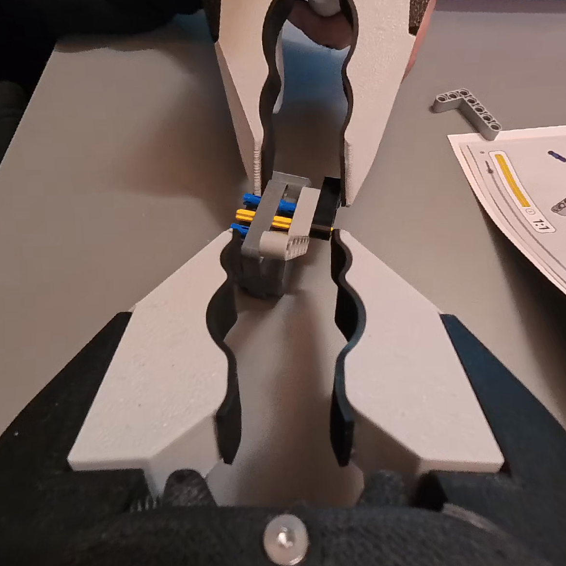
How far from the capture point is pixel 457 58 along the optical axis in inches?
10.39

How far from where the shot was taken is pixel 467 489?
6.0 centimetres

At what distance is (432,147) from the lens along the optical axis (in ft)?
0.742

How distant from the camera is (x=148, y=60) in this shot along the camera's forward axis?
25.8 cm

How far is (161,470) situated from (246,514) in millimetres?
19

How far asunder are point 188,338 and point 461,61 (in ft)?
0.920

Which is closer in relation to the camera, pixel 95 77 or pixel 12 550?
pixel 12 550

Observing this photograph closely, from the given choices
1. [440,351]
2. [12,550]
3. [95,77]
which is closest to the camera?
[12,550]

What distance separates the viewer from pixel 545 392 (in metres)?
0.164

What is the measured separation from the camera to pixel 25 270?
7.32 inches

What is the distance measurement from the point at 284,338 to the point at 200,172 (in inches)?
4.20

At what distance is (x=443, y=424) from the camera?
0.069 meters

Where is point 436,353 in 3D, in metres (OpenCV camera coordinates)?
(0.032, 0.015, 0.082)

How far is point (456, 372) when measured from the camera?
0.256ft

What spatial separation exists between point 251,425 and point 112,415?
0.094 m

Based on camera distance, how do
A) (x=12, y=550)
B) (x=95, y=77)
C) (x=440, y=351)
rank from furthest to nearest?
1. (x=95, y=77)
2. (x=440, y=351)
3. (x=12, y=550)

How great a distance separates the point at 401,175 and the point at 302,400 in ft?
0.443

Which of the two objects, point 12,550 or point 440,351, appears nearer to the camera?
point 12,550

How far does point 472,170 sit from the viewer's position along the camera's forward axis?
0.712 feet

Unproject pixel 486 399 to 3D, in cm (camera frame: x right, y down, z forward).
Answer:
(3.8, 2.1, 7.3)

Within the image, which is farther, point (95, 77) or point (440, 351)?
point (95, 77)

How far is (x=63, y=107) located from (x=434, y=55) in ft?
0.813

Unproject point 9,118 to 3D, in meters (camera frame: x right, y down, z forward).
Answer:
(-0.171, -0.103, 0.242)
